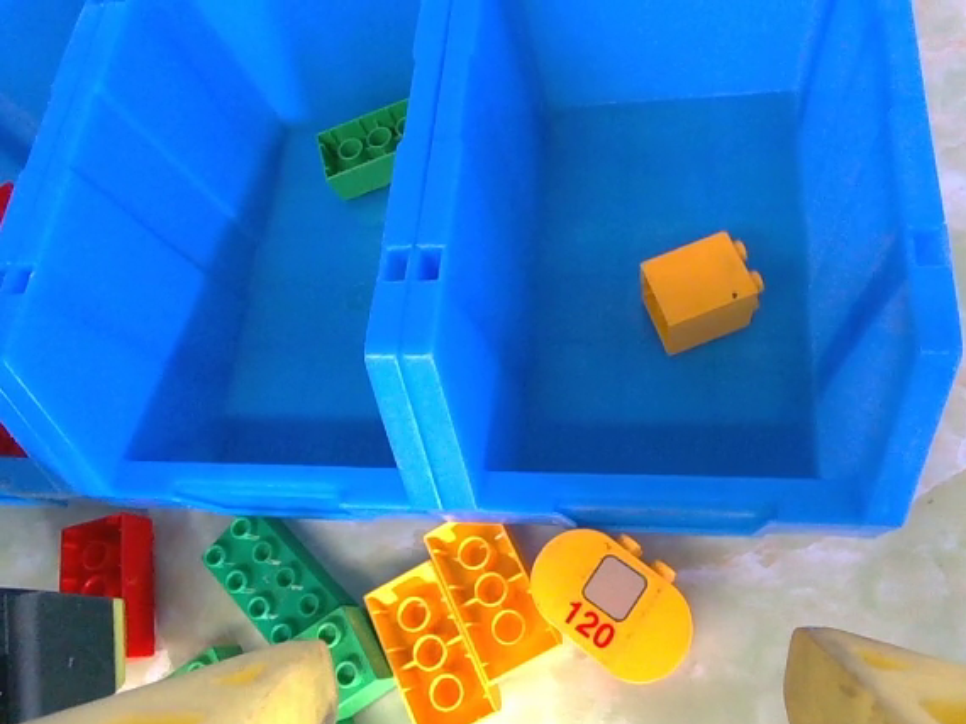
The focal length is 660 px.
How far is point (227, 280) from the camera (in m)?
0.331
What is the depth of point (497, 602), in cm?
25.6
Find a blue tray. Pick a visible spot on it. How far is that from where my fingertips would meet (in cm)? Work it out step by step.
Where the fingertips would meet: at (559, 666), depth ≈ 9.3 cm
Blue tray: at (612, 131), depth ≈ 33.8 cm
Forward = object depth - fingertip depth = 33.8 - 9.3 = 24.5 cm
Right of the fingertips ≈ 3.2 cm
Down from the fingertips ≈ -17.9 cm
Straight-line distance = √(forward² + right² + down²) = √(24.5² + 3.2² + (-17.9)²) = 30.5 cm
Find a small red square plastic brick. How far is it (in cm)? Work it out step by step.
Position in the image: (107, 555)
Edge pixels: (60, 585), (153, 585)
Size in the image = 153 - 60 = 93 px
Real size ≈ 4.0 cm
Depth = focal length × real size / size in the image = 660 × 4.0 / 93 = 28.4 cm
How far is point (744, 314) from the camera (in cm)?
28.0
